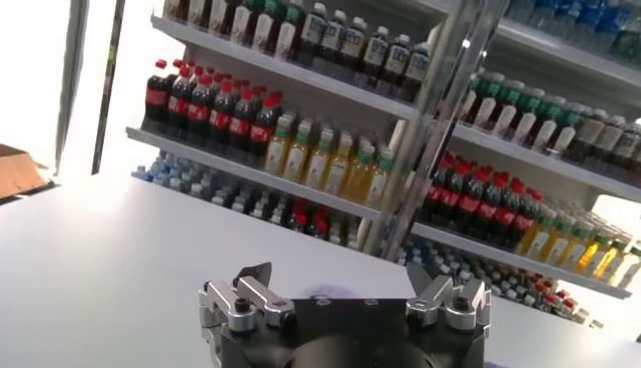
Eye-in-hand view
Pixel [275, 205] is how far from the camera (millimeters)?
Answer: The camera is 1280 mm from pixel [275, 205].
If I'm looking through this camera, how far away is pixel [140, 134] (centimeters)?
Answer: 107.5 cm from the camera.
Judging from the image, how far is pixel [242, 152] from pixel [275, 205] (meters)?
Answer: They're about 0.269 m apart.
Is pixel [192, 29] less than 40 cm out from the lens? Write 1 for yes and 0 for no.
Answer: 0
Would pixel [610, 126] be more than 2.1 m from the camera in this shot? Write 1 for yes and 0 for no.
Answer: 0
